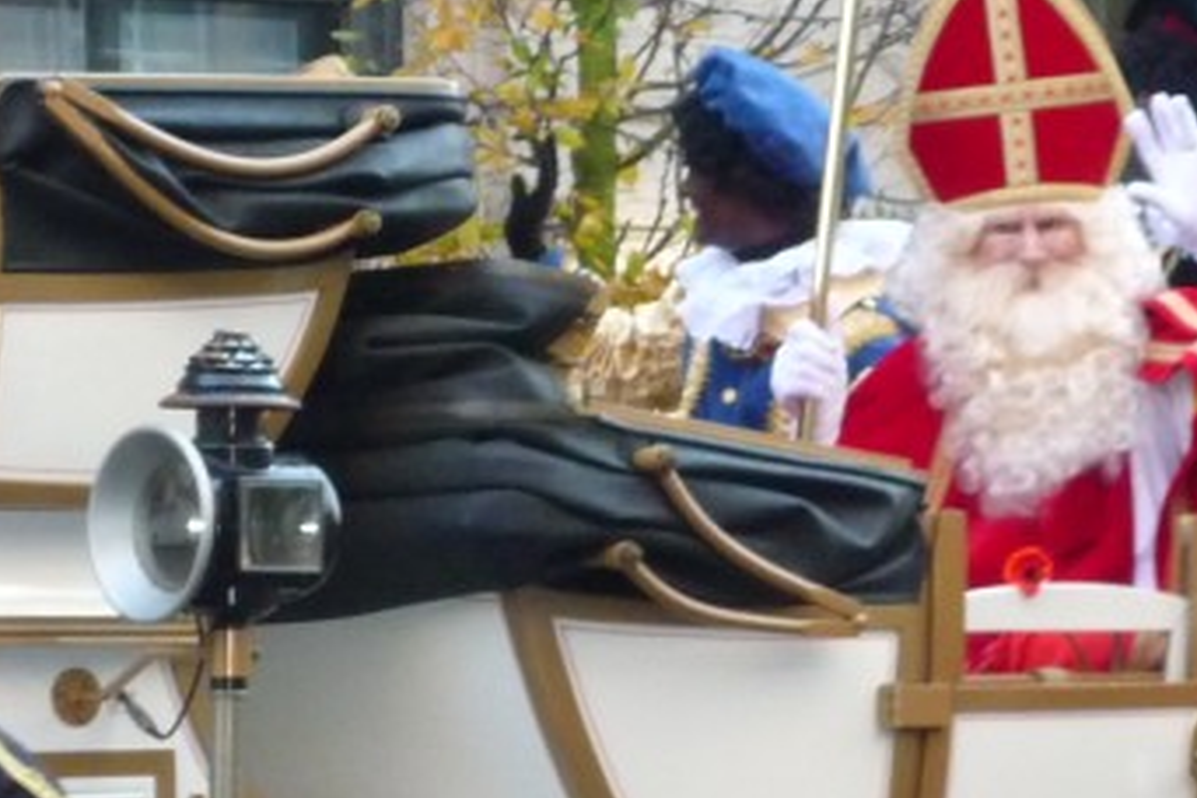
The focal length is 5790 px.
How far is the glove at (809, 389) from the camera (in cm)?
750.0
